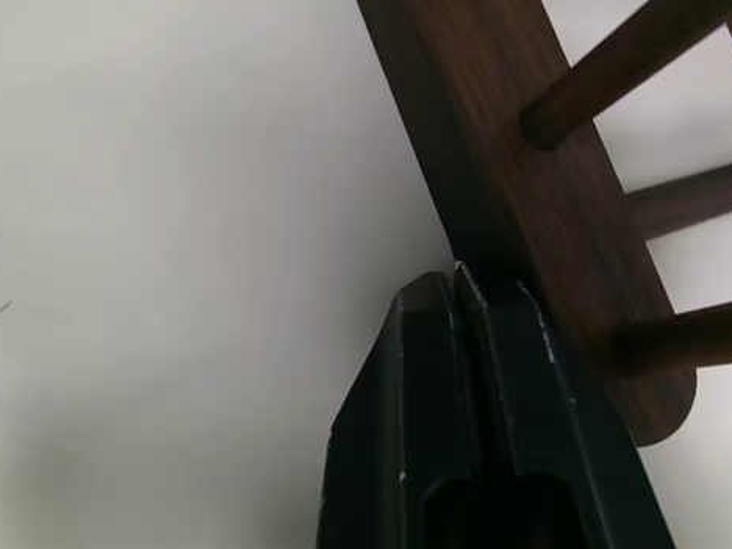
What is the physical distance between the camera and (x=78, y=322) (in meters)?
0.090

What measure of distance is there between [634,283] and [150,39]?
3.45 inches

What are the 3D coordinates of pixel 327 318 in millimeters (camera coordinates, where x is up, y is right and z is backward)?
(-7, -6, -99)

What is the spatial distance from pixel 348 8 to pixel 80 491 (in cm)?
9.1

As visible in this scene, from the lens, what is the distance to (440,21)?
3.89 inches

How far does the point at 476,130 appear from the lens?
94mm

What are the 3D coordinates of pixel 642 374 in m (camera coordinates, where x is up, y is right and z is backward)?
(-0.015, 0.040, -0.089)

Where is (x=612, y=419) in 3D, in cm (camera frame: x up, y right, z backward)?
(-1.5, 2.5, -6.3)

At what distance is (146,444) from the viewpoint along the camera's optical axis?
89 millimetres

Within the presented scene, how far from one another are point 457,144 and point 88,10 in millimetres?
64

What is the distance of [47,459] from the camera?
8.6 cm

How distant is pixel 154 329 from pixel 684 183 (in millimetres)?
105

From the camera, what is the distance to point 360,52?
113 millimetres

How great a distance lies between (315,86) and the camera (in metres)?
0.108

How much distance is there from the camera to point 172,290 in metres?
0.094

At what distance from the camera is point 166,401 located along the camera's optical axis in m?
0.090

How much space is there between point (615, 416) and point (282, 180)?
63mm
